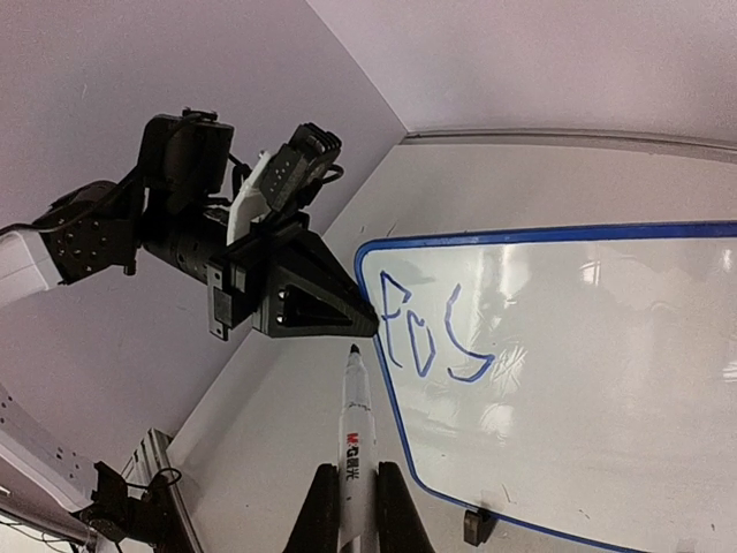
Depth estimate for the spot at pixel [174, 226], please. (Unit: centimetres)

27.7 cm

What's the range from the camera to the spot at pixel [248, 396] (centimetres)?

54.4 cm

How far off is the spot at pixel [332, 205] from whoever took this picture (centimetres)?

72.0 cm

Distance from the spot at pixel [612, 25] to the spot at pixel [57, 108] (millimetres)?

719 mm

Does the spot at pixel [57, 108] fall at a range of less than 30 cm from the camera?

nope

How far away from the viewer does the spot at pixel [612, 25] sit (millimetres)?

314 mm

